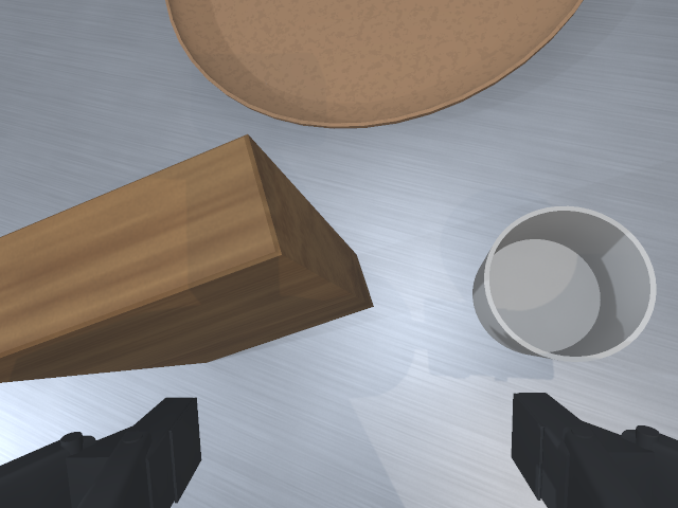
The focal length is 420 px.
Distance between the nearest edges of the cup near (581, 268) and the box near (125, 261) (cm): 4.6 cm
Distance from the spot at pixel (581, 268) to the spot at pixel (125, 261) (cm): 17.8 cm
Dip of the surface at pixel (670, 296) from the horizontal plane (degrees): 0 deg
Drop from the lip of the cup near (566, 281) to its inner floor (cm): 4.3 cm
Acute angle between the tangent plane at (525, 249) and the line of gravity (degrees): 90 deg
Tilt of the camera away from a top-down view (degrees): 17 deg
